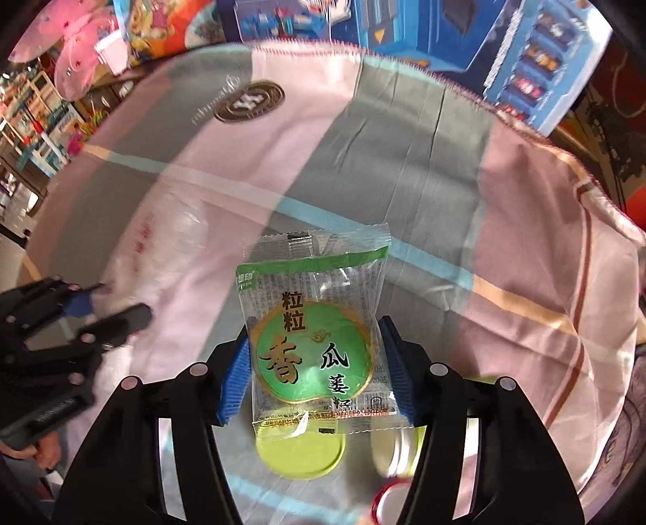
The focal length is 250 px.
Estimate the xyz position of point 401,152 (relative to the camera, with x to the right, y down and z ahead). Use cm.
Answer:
(7.3, -9.7, 19.8)

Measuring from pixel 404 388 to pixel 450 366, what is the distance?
9.3 cm

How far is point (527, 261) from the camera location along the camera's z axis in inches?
6.27

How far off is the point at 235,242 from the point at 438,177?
6.87 inches

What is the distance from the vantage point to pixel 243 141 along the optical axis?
21.1 cm

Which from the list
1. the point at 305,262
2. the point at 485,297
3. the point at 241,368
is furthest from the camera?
the point at 485,297

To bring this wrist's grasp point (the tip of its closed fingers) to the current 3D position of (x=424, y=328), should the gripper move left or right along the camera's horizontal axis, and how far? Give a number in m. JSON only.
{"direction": "right", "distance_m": 0.069}

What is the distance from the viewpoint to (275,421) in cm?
9.2

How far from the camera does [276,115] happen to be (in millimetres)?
223

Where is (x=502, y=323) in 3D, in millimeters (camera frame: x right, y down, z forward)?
(140, 49, 149)

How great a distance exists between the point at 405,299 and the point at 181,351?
0.162 metres

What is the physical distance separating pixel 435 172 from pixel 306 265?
15.6 cm

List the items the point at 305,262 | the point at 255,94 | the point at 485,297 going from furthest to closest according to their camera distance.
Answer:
1. the point at 255,94
2. the point at 485,297
3. the point at 305,262

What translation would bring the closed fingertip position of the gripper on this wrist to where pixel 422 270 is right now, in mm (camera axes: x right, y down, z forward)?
(71, -29, 35)

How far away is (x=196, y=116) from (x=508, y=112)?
1.141 ft

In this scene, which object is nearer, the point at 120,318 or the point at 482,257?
the point at 120,318

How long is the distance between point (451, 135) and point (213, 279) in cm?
25.3

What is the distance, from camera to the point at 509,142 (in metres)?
0.179

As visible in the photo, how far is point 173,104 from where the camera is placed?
25.0cm

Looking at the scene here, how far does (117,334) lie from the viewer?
0.332 feet

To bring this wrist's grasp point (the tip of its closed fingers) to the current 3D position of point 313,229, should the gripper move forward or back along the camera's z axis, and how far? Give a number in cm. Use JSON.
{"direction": "forward", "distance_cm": 4.7}

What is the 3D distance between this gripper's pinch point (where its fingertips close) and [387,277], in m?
0.062

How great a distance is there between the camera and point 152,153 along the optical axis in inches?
8.61

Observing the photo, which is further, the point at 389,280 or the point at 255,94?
the point at 255,94

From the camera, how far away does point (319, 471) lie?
4.52 inches

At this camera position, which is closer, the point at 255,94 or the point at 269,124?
the point at 269,124

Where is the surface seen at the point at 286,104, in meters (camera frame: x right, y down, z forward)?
(-0.035, -0.168, 0.228)
